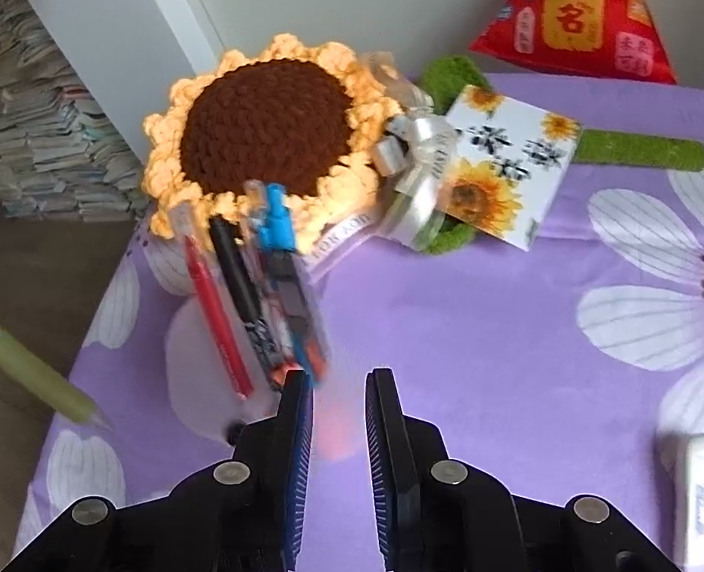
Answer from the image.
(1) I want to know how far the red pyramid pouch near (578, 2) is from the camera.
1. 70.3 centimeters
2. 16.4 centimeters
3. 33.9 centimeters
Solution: 3.
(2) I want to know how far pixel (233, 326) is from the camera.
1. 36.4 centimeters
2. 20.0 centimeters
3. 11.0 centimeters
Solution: 2.
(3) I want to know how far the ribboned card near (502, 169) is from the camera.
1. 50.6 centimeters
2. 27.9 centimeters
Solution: 2.
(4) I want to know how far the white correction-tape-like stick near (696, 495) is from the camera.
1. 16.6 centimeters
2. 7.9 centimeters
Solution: 1.
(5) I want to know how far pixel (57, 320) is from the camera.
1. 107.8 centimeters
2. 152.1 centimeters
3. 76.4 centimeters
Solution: 1.
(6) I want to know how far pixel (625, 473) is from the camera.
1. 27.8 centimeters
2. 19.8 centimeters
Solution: 2.
